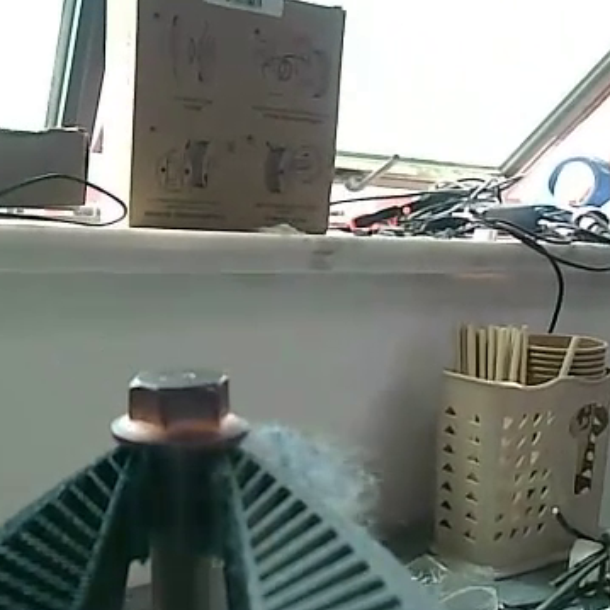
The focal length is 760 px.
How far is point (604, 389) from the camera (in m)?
0.642
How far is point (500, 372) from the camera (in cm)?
65.0
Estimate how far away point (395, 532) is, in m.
0.695
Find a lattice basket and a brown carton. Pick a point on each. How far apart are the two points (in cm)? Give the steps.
Lattice basket: pixel (522, 456), depth ≈ 60.8 cm
Brown carton: pixel (228, 99), depth ≈ 59.8 cm
Gap in the image plane ≈ 36.4 cm
Depth gap = 60.8 - 59.8 = 1.0 cm
Straight-line distance = √(gap in the image plane² + depth gap²) = √(36.4² + 1.0²) = 36.4 cm
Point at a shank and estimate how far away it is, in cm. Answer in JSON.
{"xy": [179, 541], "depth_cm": 11.8}
